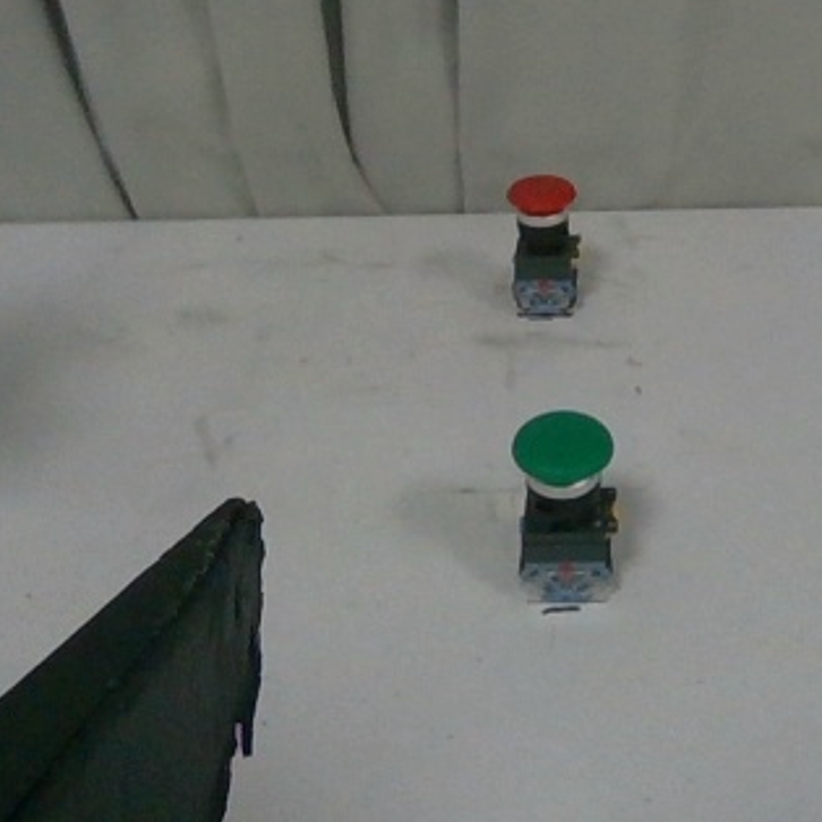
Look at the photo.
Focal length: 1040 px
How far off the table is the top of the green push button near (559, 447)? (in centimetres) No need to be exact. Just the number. 8
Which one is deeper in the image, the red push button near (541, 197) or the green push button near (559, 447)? red push button
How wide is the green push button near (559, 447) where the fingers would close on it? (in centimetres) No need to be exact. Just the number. 4
